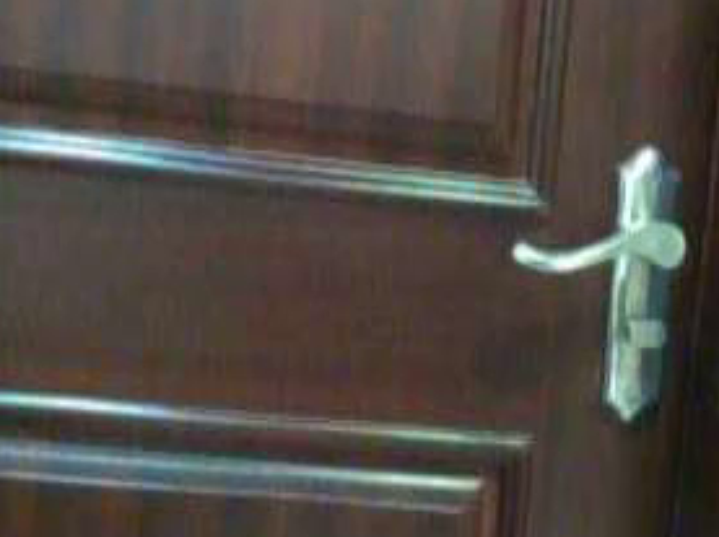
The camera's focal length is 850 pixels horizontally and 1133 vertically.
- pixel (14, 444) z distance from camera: 0.599m
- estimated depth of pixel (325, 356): 0.600m
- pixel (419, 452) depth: 0.609m
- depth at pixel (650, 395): 0.600m
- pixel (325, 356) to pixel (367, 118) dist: 0.128m
